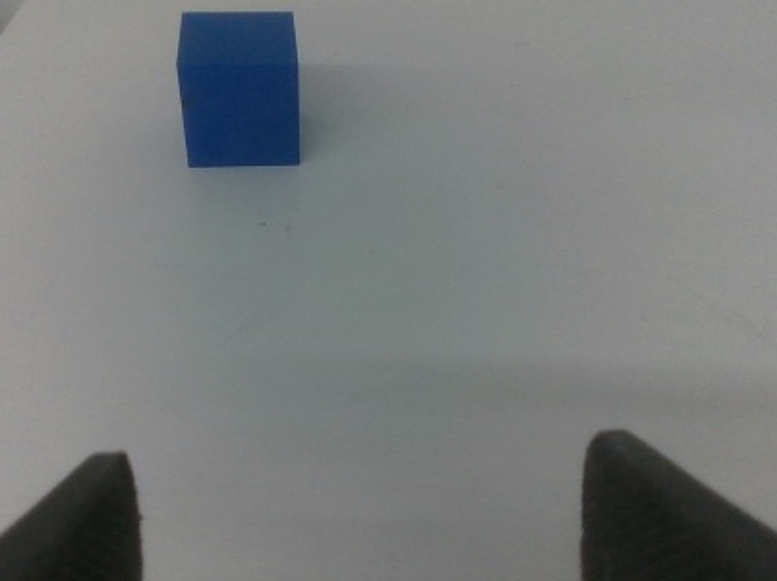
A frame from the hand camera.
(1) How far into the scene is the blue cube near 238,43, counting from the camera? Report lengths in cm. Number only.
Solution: 37.6
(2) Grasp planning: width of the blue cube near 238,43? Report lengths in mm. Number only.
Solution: 49
